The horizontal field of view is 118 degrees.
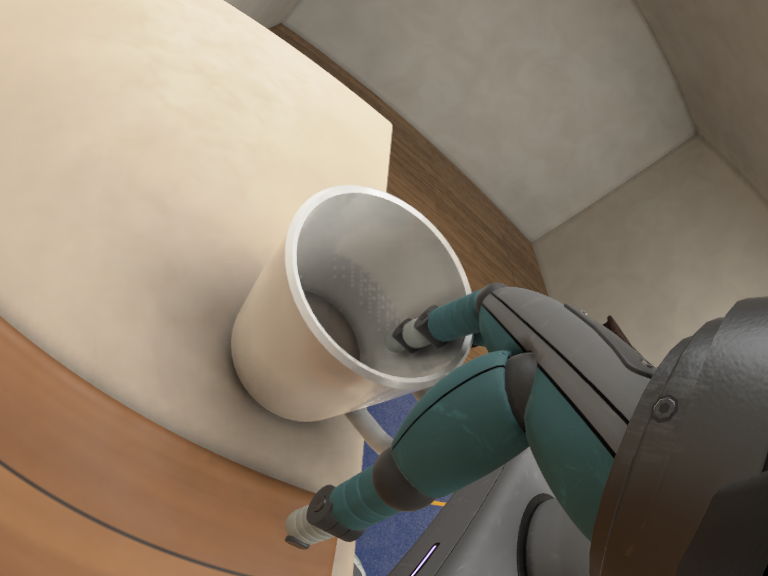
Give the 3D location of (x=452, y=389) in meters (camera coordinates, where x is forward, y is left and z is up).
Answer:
(0.078, -0.015, -0.022)

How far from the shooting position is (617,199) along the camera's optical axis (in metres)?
3.780

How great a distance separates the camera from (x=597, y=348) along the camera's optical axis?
0.211 ft

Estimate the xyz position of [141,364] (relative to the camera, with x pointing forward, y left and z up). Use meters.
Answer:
(0.145, 0.113, -0.036)

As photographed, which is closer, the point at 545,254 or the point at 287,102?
the point at 287,102

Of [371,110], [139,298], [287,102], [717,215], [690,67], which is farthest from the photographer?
[717,215]

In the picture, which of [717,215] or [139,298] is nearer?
[139,298]

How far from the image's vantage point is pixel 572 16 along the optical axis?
2507mm

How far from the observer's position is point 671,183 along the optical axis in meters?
3.208

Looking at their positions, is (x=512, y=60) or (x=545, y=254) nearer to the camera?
(x=512, y=60)

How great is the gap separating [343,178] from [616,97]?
413.4cm

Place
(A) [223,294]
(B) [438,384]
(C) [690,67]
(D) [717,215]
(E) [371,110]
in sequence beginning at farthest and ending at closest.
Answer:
(D) [717,215]
(C) [690,67]
(E) [371,110]
(A) [223,294]
(B) [438,384]

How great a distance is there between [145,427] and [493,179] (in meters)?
4.301

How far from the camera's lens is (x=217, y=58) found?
298 mm

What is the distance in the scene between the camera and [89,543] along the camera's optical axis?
3.12 inches

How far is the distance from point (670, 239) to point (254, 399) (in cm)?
416.0

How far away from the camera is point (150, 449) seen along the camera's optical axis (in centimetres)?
11.6

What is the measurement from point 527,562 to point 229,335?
33.3 cm

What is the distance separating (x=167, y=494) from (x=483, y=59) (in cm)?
379.1

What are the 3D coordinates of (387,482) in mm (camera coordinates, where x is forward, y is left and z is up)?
(82, -1, -47)

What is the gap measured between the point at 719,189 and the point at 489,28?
2.871m

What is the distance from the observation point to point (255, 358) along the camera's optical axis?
150 millimetres

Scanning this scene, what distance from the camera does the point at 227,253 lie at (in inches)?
8.33
